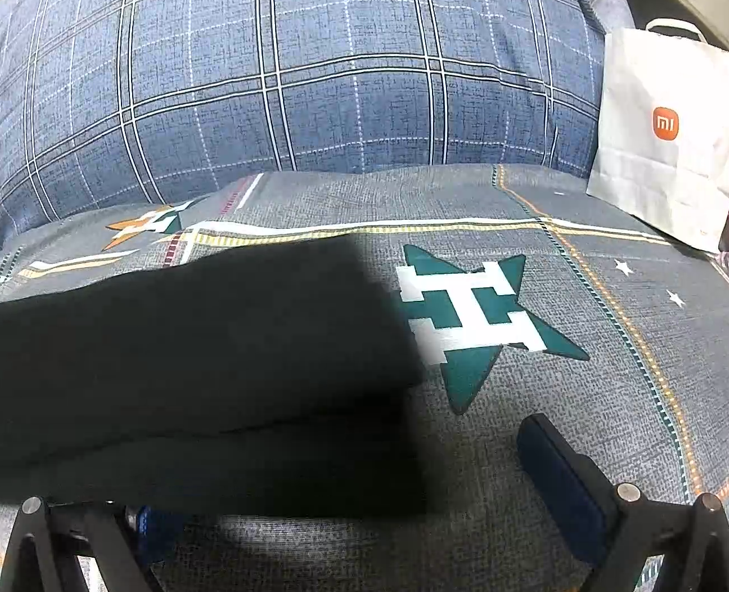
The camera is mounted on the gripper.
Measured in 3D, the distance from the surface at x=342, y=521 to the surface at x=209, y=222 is 8.3 inches.
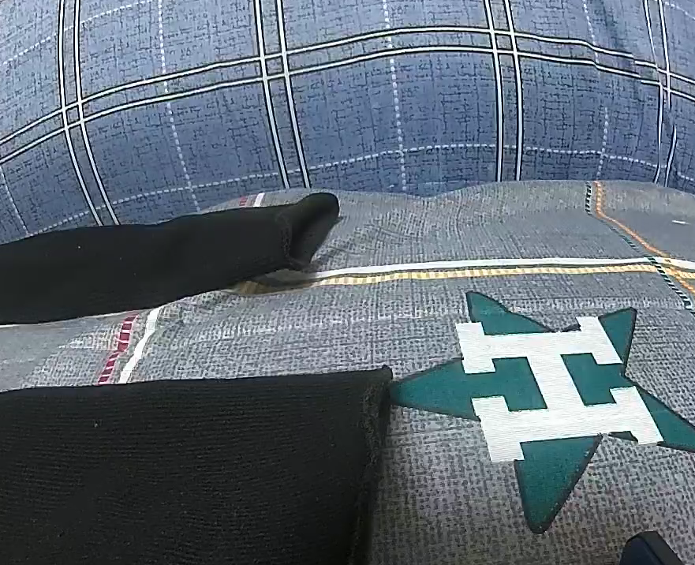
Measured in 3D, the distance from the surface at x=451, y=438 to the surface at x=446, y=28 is 11.5 inches.
